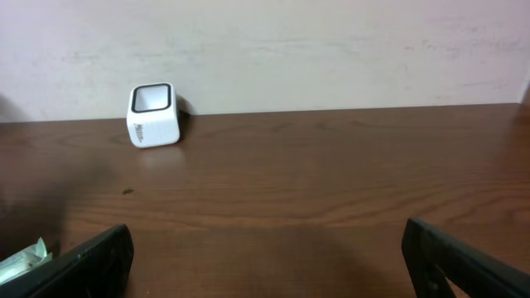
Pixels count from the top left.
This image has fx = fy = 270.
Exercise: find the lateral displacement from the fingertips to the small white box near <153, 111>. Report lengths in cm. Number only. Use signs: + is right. -19.6
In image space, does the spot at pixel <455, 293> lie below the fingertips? yes
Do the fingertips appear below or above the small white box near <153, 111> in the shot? below
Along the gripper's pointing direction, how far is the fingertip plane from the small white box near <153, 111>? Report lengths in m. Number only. 0.386
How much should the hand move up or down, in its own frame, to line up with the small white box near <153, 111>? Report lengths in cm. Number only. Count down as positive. 6.7
